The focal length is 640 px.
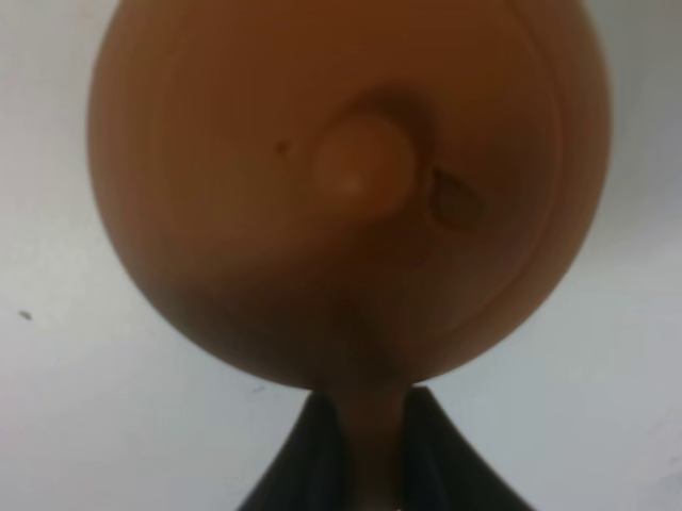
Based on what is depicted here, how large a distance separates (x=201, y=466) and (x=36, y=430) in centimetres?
4.6

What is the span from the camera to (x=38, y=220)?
6.34 inches

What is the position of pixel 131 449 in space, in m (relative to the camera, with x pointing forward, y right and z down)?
(0.180, -0.058, 0.053)

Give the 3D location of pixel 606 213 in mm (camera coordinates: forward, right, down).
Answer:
(161, 67, -12)

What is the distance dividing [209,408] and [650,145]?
0.132 metres

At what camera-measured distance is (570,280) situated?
0.166 m

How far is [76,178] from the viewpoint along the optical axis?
158mm

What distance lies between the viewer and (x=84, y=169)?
15.7 cm

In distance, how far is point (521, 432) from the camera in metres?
0.180

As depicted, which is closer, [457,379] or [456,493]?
[456,493]

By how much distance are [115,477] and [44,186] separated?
8.3cm

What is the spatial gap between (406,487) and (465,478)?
0.022 m

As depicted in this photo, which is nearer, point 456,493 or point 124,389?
point 456,493

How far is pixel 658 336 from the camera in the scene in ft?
0.564

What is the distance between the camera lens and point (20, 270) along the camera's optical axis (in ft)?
0.542

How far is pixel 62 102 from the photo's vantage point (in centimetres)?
15.2
